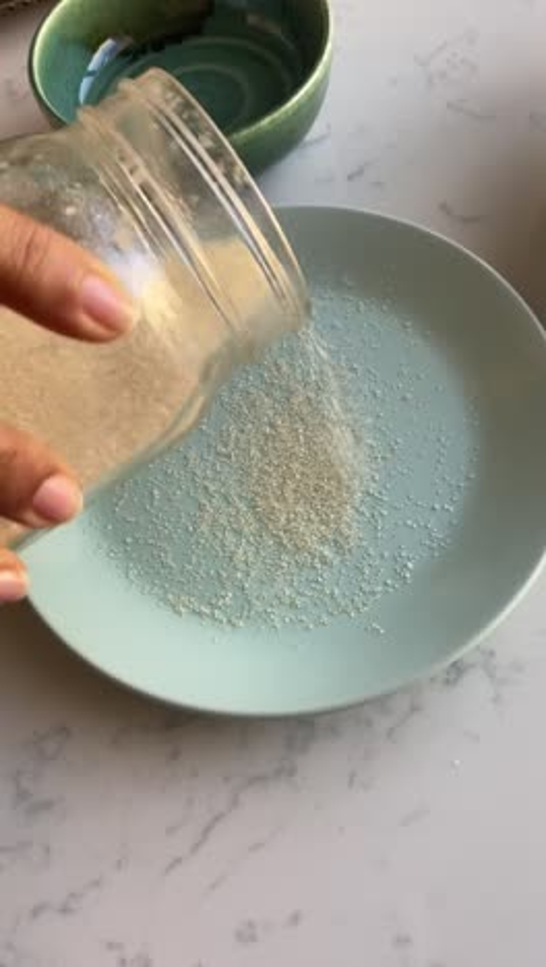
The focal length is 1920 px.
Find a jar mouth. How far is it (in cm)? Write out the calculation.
Location: (216, 182)
Edge pixels: (123, 81), (302, 323)
Size in pixels = sqrt((302 - 123)^2 + (323 - 81)^2) = 301 px
Real size ≈ 7.8 cm
Depth = focal length * real size / size in pixels = 1920 * 7.8 / 301 = 49.8 cm
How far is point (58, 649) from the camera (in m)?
0.573
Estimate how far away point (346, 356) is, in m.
0.621
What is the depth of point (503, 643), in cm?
55.6
